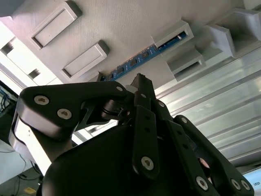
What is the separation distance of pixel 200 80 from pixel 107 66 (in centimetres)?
12.2

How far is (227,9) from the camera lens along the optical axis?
16.2 centimetres

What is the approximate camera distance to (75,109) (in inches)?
3.26

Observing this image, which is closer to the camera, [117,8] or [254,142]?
[117,8]

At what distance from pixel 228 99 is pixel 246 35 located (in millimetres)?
103

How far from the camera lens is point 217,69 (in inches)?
8.00

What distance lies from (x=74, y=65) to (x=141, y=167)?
0.155 meters

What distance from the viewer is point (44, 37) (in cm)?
16.8

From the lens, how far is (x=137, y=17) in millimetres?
166

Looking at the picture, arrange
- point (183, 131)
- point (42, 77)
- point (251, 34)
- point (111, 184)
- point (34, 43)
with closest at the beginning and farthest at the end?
point (111, 184) < point (183, 131) < point (251, 34) < point (34, 43) < point (42, 77)

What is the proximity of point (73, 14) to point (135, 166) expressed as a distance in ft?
0.497

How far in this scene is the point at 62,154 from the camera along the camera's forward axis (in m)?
0.064

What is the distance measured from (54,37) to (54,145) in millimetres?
136

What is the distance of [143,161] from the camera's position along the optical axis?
0.067 meters

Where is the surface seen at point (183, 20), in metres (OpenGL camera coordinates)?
(0.056, 0.079, -0.168)

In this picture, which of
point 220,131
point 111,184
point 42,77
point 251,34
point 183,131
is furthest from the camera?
point 220,131

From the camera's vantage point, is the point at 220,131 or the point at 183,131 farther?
the point at 220,131

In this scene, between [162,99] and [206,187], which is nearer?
[206,187]

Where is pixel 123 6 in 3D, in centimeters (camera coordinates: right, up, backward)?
(-0.7, 9.0, -16.1)

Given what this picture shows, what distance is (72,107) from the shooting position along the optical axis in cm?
8.3

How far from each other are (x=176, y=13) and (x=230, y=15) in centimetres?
5.3

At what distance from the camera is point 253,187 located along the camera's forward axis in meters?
0.280

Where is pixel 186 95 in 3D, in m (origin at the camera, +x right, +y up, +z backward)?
(0.079, 0.001, -0.225)
